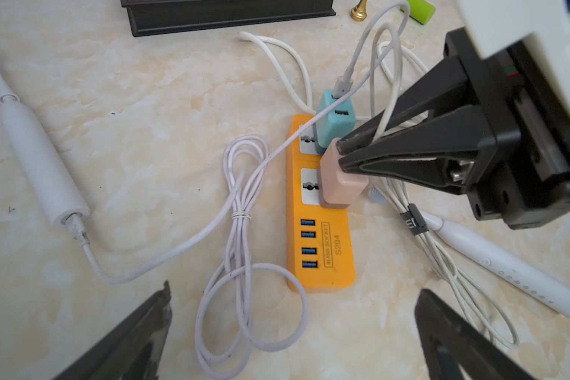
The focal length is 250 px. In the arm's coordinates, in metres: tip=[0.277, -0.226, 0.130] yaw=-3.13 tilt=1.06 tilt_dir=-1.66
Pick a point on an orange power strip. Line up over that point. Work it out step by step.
Orange power strip: pixel (321, 255)
Spot straight below the gripper: (267, 321)
Gap right in the picture ≈ 0.037 m
Gap up in the picture ≈ 0.040 m
Picture right, in the arm's axes = (cos(yaw), sin(yaw)) = (cos(-3.13), sin(-3.13)) = (-1.000, -0.012)
Picture up, in the arm's axes = (-sin(yaw), cos(yaw)) = (0.012, -1.000)
Move = gap right * picture right + gap up * picture up = 0.037 * (-1.000, -0.012) + 0.040 * (0.012, -1.000) = (-0.037, -0.040) m
New position = tip + move = (0.277, -0.226) + (-0.037, -0.040) = (0.240, -0.266) m
Length of the move = sqrt((-0.037)^2 + (-0.040)^2) = 0.054 m
Lined up to begin with (within 0.02 m)? 0.054 >= 0.02, so no
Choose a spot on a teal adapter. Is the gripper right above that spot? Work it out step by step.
Teal adapter: pixel (334, 124)
Spot straight below the gripper: (267, 321)
Gap right in the picture ≈ 0.041 m
Gap up in the picture ≈ 0.129 m
Picture right, in the arm's axes = (cos(yaw), sin(yaw)) = (cos(-3.13), sin(-3.13)) = (-1.000, -0.012)
Picture up, in the arm's axes = (-sin(yaw), cos(yaw)) = (0.012, -1.000)
Move = gap right * picture right + gap up * picture up = 0.041 * (-1.000, -0.012) + 0.129 * (0.012, -1.000) = (-0.039, -0.129) m
New position = tip + move = (0.277, -0.226) + (-0.039, -0.129) = (0.238, -0.355) m
Length of the move = sqrt((-0.039)^2 + (-0.129)^2) = 0.135 m
Lined up (within 0.02 m)? 0.135 >= 0.02, so no
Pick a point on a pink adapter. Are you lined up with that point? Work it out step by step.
Pink adapter: pixel (338, 186)
Spot straight below the gripper: (267, 321)
Gap right in the picture ≈ 0.042 m
Gap up in the picture ≈ 0.078 m
Picture right, in the arm's axes = (cos(yaw), sin(yaw)) = (cos(-3.13), sin(-3.13)) = (-1.000, -0.012)
Picture up, in the arm's axes = (-sin(yaw), cos(yaw)) = (0.012, -1.000)
Move = gap right * picture right + gap up * picture up = 0.042 * (-1.000, -0.012) + 0.078 * (0.012, -1.000) = (-0.041, -0.079) m
New position = tip + move = (0.277, -0.226) + (-0.041, -0.079) = (0.236, -0.305) m
Length of the move = sqrt((-0.041)^2 + (-0.079)^2) = 0.089 m
Lined up (within 0.02 m)? 0.089 >= 0.02, so no
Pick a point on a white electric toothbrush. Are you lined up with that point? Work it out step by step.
White electric toothbrush: pixel (40, 154)
Spot straight below the gripper: (267, 321)
Gap right in the picture ≈ -0.200 m
Gap up in the picture ≈ 0.111 m
Picture right, in the arm's axes = (cos(yaw), sin(yaw)) = (cos(-3.13), sin(-3.13)) = (-1.000, -0.012)
Picture up, in the arm's axes = (-sin(yaw), cos(yaw)) = (0.012, -1.000)
Move = gap right * picture right + gap up * picture up = -0.200 * (-1.000, -0.012) + 0.111 * (0.012, -1.000) = (0.201, -0.109) m
New position = tip + move = (0.277, -0.226) + (0.201, -0.109) = (0.478, -0.335) m
Length of the move = sqrt(0.201^2 + (-0.109)^2) = 0.229 m
Lined up (within 0.02 m)? 0.229 >= 0.02, so no
